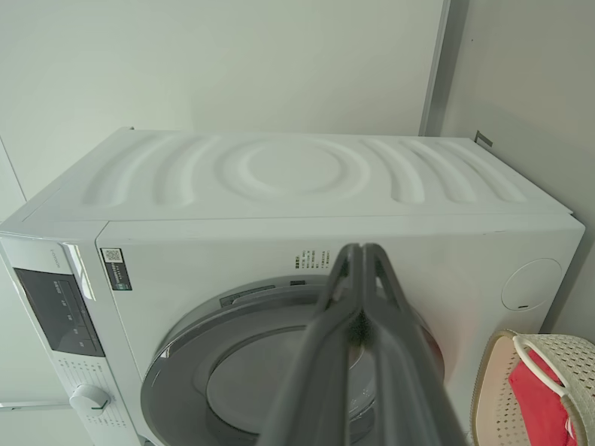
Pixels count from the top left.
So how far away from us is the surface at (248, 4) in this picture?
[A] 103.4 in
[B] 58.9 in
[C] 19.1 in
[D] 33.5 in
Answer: D
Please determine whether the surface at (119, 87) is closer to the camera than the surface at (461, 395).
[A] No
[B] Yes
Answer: A
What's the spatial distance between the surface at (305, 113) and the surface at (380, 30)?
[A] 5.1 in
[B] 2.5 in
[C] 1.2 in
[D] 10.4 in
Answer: D
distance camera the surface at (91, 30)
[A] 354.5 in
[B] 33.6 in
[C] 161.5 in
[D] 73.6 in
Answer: B
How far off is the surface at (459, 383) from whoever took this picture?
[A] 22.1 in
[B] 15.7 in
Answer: A
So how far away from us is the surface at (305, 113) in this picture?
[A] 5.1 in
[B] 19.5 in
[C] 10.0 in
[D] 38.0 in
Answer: D
